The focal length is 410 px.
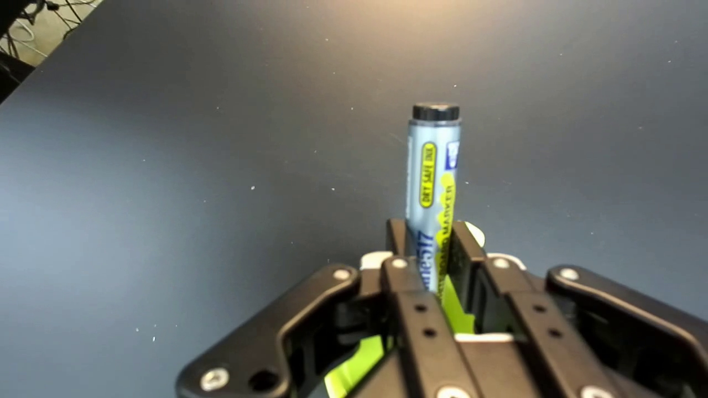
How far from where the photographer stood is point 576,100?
1.094 ft

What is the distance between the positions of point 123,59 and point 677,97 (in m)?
0.457

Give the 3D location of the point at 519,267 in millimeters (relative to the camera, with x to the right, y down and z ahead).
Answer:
(51, 21, 128)

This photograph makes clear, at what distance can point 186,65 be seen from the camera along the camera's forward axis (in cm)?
33.2

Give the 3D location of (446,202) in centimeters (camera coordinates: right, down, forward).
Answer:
(3.5, 0.0, 15.7)

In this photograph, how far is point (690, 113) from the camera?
13.14 inches

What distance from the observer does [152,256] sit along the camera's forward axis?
0.925 feet

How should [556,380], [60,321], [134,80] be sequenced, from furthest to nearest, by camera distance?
[134,80] → [60,321] → [556,380]

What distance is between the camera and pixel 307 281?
0.386ft

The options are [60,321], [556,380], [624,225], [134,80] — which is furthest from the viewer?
[134,80]

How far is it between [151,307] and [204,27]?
0.230 meters

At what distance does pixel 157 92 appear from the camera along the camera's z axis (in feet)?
1.059

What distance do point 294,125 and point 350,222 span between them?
3.54 inches

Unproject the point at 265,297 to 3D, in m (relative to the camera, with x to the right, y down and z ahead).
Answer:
(-0.062, 0.066, 0.276)

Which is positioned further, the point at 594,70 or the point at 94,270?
the point at 594,70

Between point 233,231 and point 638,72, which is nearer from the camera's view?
point 233,231

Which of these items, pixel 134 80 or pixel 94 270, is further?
pixel 134 80

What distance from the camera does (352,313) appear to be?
0.390 ft

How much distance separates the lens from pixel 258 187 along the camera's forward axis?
301mm

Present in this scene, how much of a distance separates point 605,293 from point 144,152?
0.306 m

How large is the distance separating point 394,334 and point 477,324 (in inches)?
1.73

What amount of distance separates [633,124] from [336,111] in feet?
0.789

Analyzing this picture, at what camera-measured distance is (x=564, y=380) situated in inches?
2.87
